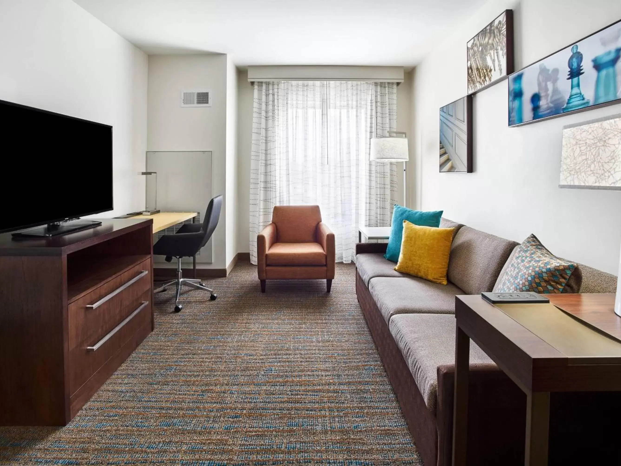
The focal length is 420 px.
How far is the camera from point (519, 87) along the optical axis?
8.89ft

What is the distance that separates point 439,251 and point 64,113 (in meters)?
2.90

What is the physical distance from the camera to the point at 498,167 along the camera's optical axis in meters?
3.09

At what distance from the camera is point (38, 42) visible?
2763mm

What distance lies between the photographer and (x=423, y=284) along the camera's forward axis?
8.99 feet

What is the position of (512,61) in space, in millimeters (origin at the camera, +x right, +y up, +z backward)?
(1382, 1175, -2840)

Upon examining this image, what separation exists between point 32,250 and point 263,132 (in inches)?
153

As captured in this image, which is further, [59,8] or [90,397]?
[59,8]

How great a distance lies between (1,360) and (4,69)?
1.71 m

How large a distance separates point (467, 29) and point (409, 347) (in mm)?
3085

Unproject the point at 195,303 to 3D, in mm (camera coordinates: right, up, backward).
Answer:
(-1046, -637, -3778)

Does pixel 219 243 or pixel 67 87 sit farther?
pixel 219 243

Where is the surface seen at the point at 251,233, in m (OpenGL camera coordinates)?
(-0.78, 0.00, -5.46)

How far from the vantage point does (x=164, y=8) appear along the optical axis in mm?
3390

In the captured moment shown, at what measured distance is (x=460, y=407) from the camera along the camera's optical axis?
1.29m

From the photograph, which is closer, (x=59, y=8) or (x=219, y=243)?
(x=59, y=8)

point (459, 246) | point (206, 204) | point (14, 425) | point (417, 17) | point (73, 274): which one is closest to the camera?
point (14, 425)

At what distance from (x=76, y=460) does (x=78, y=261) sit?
1.40 m

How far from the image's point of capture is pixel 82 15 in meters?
3.33

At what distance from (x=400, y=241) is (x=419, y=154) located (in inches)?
88.7

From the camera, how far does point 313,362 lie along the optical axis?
2578mm

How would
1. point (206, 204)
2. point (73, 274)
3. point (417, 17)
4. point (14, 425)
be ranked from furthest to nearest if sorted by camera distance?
point (206, 204), point (417, 17), point (73, 274), point (14, 425)

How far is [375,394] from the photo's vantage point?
217cm
